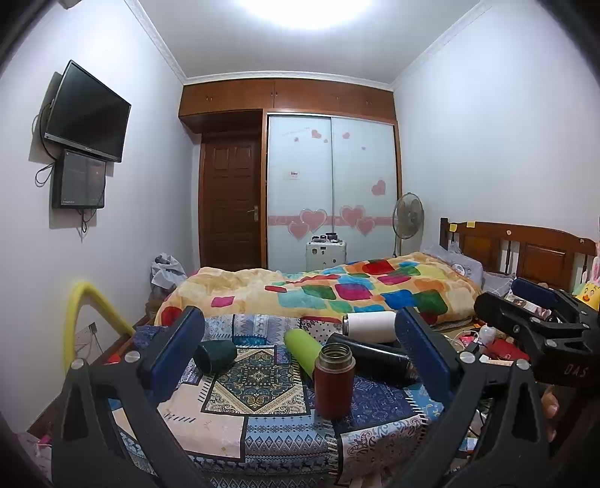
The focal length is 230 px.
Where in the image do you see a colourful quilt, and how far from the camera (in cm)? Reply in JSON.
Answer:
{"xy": [338, 289], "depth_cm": 102.8}

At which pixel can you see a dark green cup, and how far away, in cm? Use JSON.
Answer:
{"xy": [215, 357], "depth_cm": 39.8}

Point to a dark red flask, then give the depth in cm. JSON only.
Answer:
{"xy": [334, 381], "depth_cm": 27.6}

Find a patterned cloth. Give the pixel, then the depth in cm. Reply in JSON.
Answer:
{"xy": [233, 417], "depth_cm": 28.5}

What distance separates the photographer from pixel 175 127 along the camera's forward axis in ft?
6.799

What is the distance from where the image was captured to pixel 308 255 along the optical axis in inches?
81.50

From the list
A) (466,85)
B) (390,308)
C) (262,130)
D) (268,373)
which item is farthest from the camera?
(262,130)

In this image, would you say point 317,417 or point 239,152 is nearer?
point 317,417

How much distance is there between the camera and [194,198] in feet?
9.219

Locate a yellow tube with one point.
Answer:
(104, 301)

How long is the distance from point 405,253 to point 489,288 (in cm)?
137.4

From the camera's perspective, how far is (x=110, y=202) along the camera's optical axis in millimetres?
1140

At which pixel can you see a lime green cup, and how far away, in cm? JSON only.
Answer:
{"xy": [300, 351], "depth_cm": 43.7}

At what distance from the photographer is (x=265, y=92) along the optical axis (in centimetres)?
215.9

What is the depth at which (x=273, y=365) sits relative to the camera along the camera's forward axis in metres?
0.455

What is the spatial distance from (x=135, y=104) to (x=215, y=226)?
1899 mm

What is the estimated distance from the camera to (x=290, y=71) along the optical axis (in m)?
2.122

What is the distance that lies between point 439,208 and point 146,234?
8.406 feet

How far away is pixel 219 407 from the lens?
304 millimetres

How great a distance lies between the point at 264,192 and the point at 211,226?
1.056 m

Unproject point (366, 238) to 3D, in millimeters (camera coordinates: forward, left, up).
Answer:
(2452, -711, 38)

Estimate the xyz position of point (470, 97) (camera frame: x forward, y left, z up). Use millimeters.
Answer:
(1102, -1253, 1068)

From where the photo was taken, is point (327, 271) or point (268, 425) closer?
point (268, 425)
